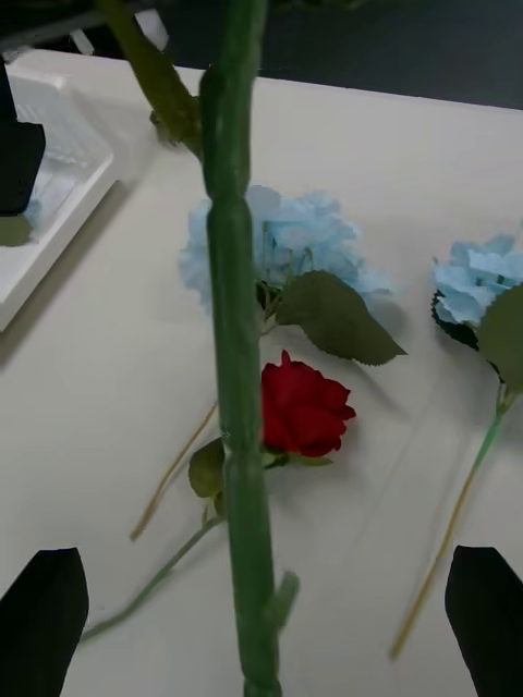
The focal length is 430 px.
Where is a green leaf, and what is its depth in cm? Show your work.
Location: (329, 313)
Endpoints: (287, 287), (396, 356)
Apparent size = sqrt((396 - 287)**2 + (356 - 287)**2) = 129 px
True size ~ 9.4 cm
Depth = focal length * true size / apparent size = 430 * 9.4 / 129 = 31.3 cm
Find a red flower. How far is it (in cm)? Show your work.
Location: (296, 407)
Endpoints: (282, 449), (318, 372)
Apparent size = sqrt((318 - 282)**2 + (449 - 372)**2) = 85 px
True size ~ 5.8 cm
Depth = focal length * true size / apparent size = 430 * 5.8 / 85 = 29.3 cm
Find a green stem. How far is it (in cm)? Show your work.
Location: (166, 570)
Endpoints: (91, 638), (221, 521)
Apparent size = sqrt((221 - 91)**2 + (638 - 521)**2) = 175 px
True size ~ 13.9 cm
Depth = focal length * true size / apparent size = 430 * 13.9 / 175 = 34.2 cm
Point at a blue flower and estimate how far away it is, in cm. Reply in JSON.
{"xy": [471, 279], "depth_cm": 26.1}
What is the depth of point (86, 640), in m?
0.335
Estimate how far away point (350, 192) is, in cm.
41.7
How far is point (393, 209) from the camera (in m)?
0.393
